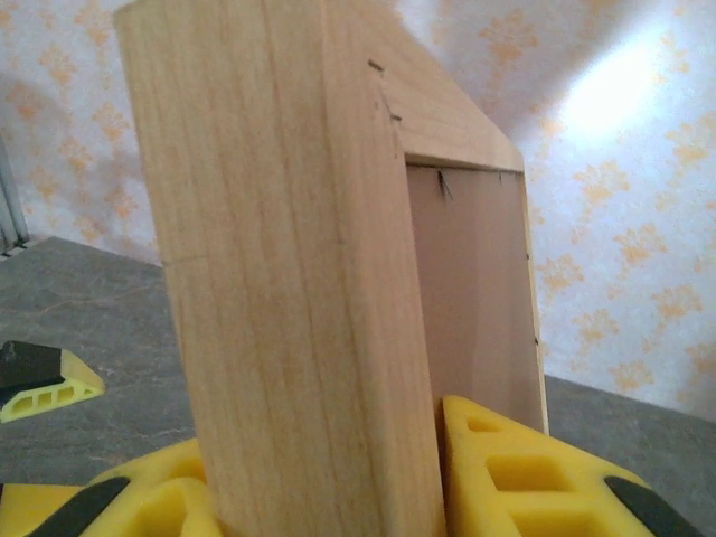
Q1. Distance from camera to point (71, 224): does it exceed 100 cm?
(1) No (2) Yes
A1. 1

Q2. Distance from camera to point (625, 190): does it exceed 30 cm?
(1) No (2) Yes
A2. 2

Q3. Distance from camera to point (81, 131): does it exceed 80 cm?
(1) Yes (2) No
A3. 2

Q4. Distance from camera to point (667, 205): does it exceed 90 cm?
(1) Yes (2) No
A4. 2

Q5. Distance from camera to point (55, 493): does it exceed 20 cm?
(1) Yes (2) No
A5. 1

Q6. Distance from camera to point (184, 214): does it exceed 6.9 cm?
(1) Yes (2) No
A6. 2

